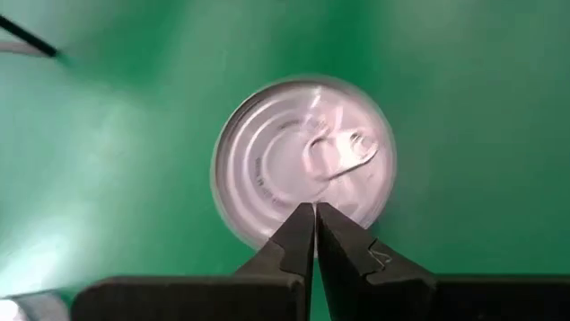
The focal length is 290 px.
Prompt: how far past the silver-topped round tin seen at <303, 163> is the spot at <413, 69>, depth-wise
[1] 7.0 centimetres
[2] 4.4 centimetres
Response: [1]

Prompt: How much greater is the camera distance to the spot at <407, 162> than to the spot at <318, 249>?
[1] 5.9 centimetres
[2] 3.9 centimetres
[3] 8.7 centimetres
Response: [3]

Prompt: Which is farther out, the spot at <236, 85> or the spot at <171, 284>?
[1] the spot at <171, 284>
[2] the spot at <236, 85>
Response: [2]

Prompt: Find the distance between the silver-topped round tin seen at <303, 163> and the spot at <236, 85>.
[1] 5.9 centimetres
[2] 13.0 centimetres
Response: [2]

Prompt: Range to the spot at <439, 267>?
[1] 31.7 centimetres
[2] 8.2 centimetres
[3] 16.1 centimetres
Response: [3]

